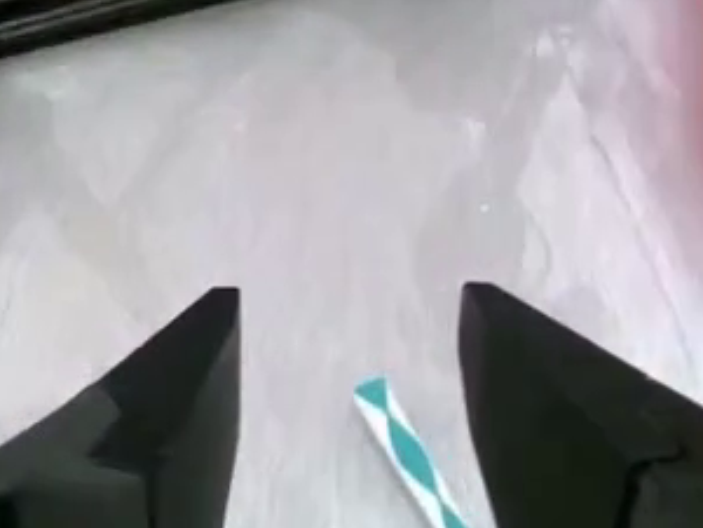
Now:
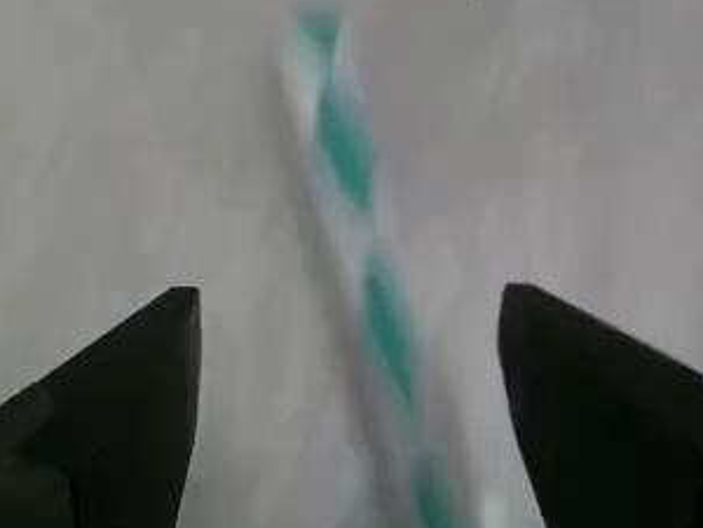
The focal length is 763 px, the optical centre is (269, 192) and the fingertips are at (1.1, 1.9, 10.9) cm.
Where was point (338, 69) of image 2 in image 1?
[393, 412]
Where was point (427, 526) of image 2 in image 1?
out of view
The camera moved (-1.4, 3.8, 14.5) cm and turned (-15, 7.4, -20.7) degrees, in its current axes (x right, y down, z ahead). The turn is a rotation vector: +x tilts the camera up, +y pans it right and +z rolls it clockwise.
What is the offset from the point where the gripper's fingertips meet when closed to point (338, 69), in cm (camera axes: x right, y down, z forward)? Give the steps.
In image 1: (393, 412)
Lens distortion: small
Without the rotation = (393, 412) rotated by (15, -7.4, 20.7) degrees = (245, 220)
Shift in y = 220 - 69 = 151 px
Pixels from centre = 220 - 192 = 28 px
Depth = (focal length * move down - pixels from centre * move ahead) / shift = (763 * 3.8 - 28 * 14.5) / 151 = (2899.4 - 406) / 151 = 2493.4 / 151 = 16.5 cm
Right of the camera = (x - centre x) * depth / focal length = (338 - 269) * 16.5 / 763 = 1.5 cm
Down from the camera = (y - centre y) * depth / focal length = (69 - 192) * 16.5 / 763 = -2.7 cm
Offset = (right, down, depth) - fingertips = (1.5, -2.7, 16.5) - (1.1, 1.9, 10.9) = (0.4, -4.6, 5.6) cm
Would closing now pinch that exact spot? no
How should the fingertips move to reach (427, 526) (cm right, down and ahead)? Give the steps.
In image 1: out of view, so can't triangulate
Depth by eye ≈ 12.6 cm
Right of the camera = (x - centre x) * depth / focal length = (427 - 269) * 12.6 / 763 = 2.6 cm
Down from the camera = (y - centre y) * depth / focal length = (526 - 192) * 12.6 / 763 = 5.5 cm
Offset = (right, down, depth) - fingertips = (2.6, 5.5, 12.6) - (1.1, 1.9, 10.9) = (1.5, 3.6, 1.7) cm
Would closing now pinch that exact spot? no
